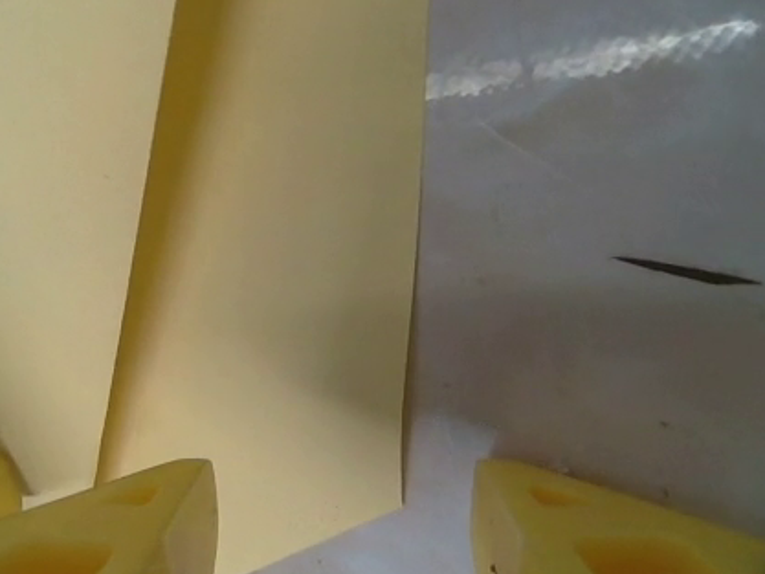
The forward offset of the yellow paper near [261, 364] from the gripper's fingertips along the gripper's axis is 22 mm.
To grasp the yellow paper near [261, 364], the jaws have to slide left.
